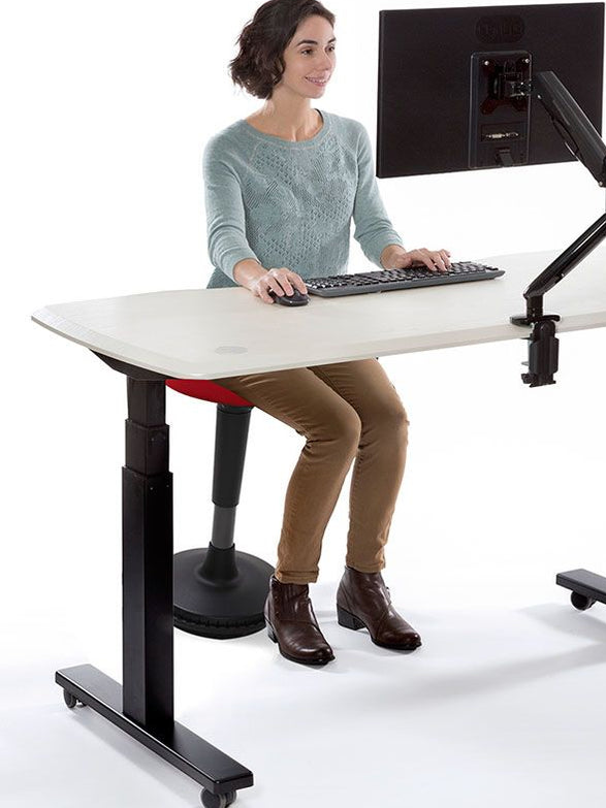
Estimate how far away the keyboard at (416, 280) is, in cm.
532.3
